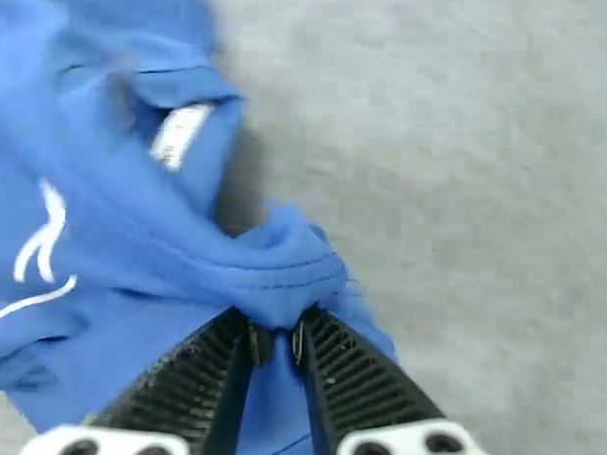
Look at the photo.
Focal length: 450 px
Is the separation between the surface at (440, 261) and the camera under 40 centimeters? Answer yes or no.

yes

If I drew a straight line from the surface at (316, 207) to the surface at (252, 18), how long would it be? (Unit: centimeters)

9.0 centimeters

What distance is the surface at (595, 372) from the camera at? (Unit: centimeters)

20.6 centimeters

Tell me if the surface at (457, 163) is nearer to the camera than 26 centimeters. Answer yes or no.

yes

How much distance separates the camera from the surface at (404, 230)? (Unit: centimeters)

20.4 centimeters

What's the camera depth reading for the surface at (213, 92)? (Unit: centimeters)

15.7 centimeters

How far away from the viewer does the surface at (252, 18) sit? (Unit: centimeters)

20.0 centimeters

Is the surface at (316, 207) at less than 10 centimeters from the camera? Answer yes or no.

no

